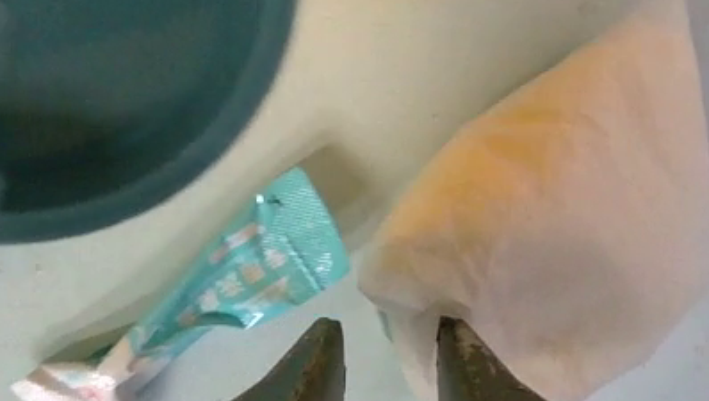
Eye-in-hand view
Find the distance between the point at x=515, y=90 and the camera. I'd say 7.3 inches.
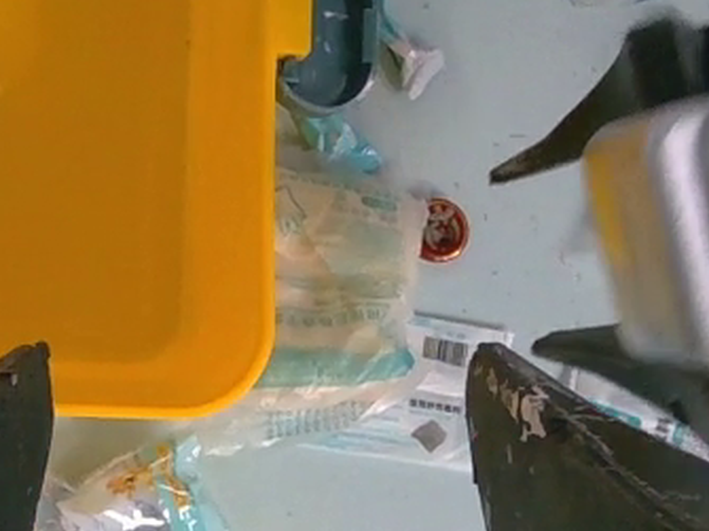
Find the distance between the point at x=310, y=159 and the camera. I'd say 14.1 inches.
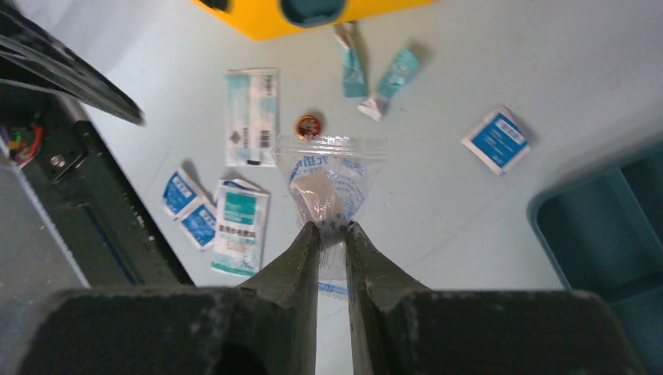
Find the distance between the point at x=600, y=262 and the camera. I'd say 11.7 inches.
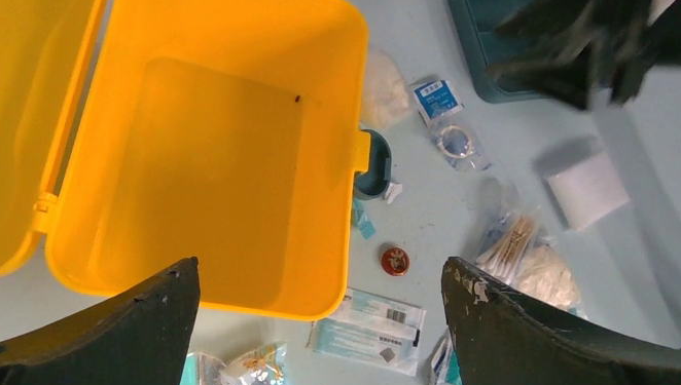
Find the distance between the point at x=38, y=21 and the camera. I'd say 10.6 inches.
